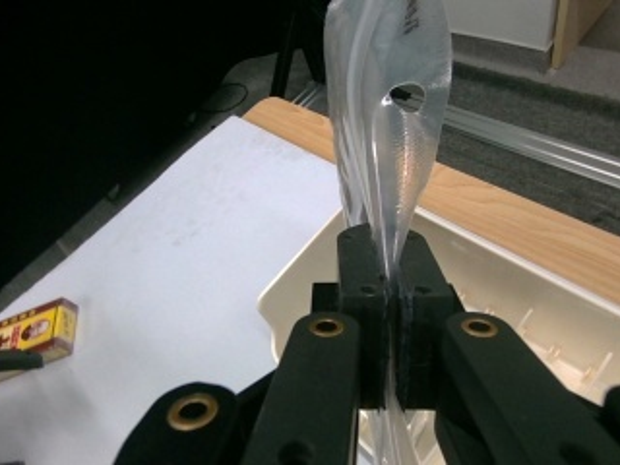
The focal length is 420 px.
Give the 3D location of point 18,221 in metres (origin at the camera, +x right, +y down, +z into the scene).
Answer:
(-0.887, -0.032, 1.339)

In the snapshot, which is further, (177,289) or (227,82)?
(227,82)

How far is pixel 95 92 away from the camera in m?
1.323

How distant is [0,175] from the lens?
1.241m

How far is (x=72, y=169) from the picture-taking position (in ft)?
4.546

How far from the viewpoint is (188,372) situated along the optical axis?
38.6 cm

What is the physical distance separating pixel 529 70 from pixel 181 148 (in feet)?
4.162

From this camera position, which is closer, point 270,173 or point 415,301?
point 415,301

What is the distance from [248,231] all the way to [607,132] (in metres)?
1.101

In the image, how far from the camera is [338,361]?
0.063 m

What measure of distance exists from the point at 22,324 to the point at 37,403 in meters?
0.087

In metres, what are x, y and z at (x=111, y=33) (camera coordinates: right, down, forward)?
(-0.581, -0.584, 1.271)

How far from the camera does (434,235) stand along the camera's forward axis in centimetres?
29.3

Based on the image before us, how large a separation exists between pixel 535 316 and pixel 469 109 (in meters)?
1.181

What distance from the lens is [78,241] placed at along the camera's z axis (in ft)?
5.110

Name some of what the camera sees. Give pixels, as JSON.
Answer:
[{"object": "clear seal strip", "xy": [394, 117]}]

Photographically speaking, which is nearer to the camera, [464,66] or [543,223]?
[543,223]

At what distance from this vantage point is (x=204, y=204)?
509 mm
